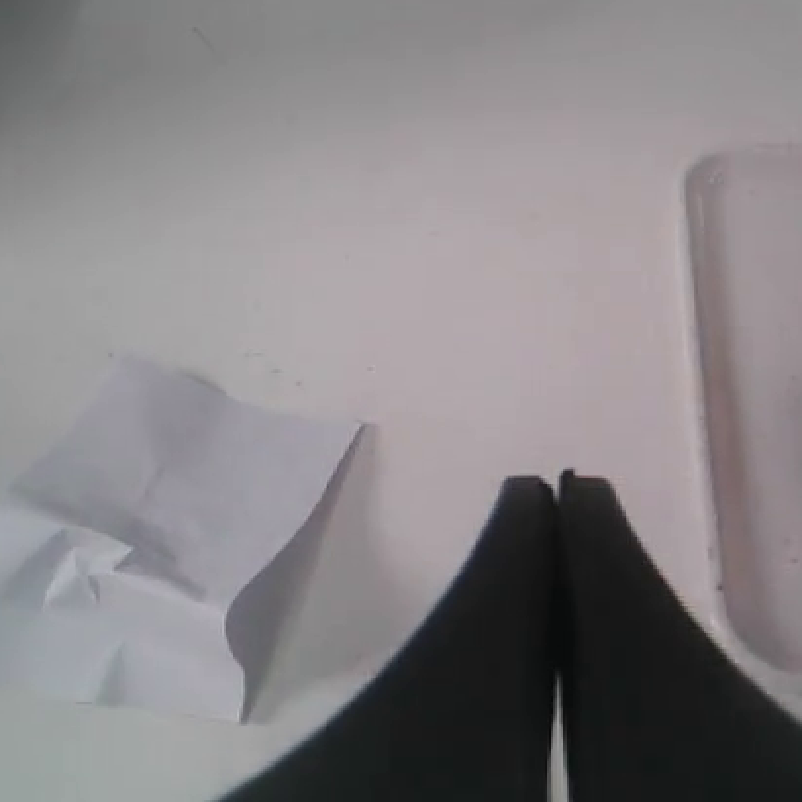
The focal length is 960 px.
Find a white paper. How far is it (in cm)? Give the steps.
Pixel: (122, 548)
Opposite edges: (105, 703), (200, 383)
Apparent span = sqrt((200 - 105)^2 + (703 - 383)^2) = 334 px
Real span ≈ 12.5 cm
Distance = focal length * real span / apparent span = 960 * 12.5 / 334 = 35.9 cm
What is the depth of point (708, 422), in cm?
39.8
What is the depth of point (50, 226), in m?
0.464
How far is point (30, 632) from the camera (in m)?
0.340
